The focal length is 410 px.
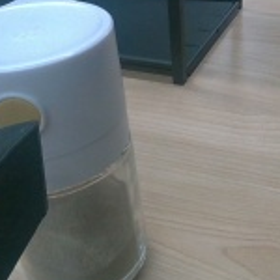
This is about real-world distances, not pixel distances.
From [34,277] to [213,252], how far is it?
0.322 feet

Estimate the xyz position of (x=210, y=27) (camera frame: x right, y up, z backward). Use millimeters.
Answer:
(84, 135, -472)

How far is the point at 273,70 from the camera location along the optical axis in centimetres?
40.0

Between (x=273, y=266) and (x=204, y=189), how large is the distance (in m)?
0.071

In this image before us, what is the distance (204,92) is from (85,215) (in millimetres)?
226

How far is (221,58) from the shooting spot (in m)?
0.431

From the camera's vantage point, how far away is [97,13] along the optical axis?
15.9 centimetres

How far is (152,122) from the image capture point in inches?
13.68

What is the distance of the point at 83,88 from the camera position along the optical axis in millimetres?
143

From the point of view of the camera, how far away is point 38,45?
0.468ft

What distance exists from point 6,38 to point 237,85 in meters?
0.274

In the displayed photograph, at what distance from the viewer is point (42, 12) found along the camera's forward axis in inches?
6.51

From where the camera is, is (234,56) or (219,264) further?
(234,56)

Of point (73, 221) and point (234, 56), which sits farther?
point (234, 56)

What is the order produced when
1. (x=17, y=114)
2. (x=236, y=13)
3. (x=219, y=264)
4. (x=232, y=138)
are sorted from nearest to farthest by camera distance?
(x=17, y=114), (x=219, y=264), (x=232, y=138), (x=236, y=13)

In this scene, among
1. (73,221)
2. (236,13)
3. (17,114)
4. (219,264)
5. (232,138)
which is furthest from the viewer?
(236,13)

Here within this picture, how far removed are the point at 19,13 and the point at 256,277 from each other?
17.9cm

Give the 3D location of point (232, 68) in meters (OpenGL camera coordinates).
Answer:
(0.096, 0.075, -0.411)

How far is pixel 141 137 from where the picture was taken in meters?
0.333

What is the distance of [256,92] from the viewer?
0.369 meters

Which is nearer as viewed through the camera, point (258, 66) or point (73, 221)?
point (73, 221)

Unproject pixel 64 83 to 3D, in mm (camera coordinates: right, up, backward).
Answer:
(-25, 19, -138)

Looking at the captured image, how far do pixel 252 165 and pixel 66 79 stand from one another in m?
0.192
